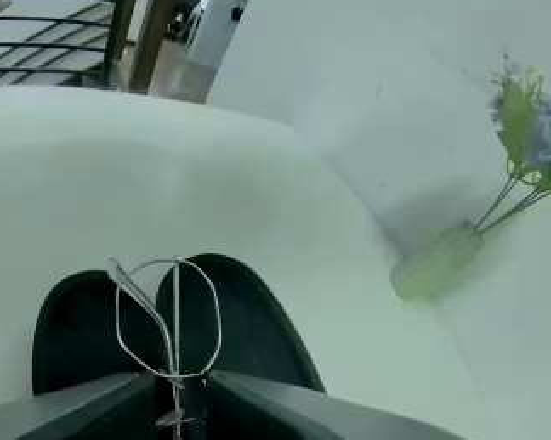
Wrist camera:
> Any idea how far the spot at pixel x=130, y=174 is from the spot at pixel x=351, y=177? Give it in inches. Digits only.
15.9
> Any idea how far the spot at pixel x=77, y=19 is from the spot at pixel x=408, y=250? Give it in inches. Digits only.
96.5
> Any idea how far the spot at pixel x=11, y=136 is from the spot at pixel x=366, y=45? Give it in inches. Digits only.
22.8
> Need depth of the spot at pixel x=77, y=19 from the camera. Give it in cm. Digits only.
132.1
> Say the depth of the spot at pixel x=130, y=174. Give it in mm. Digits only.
221
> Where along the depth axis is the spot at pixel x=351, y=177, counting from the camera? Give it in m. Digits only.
0.509
